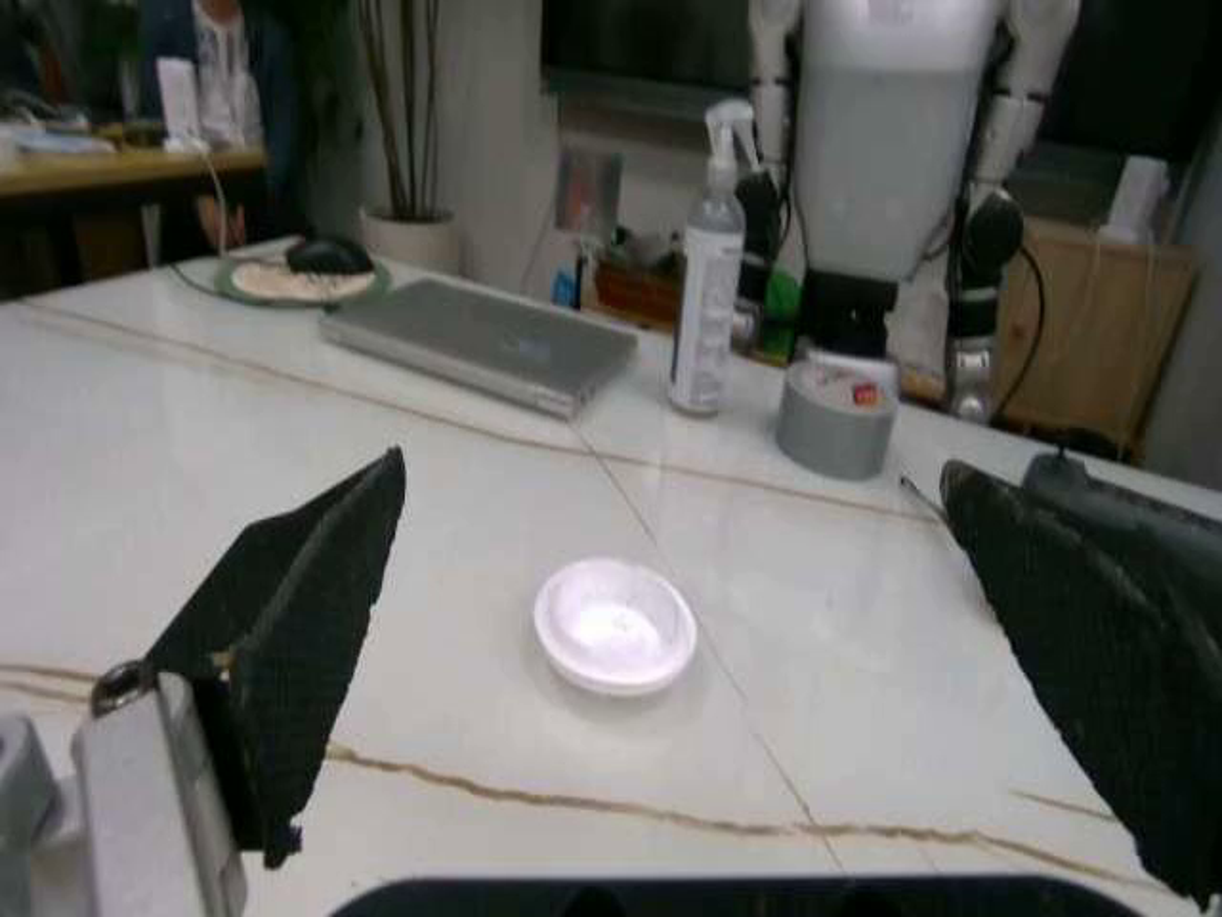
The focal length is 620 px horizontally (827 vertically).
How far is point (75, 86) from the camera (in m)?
2.415
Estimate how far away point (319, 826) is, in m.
0.271
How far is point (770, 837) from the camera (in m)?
0.287
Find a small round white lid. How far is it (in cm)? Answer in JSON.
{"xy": [613, 625], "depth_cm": 37.9}
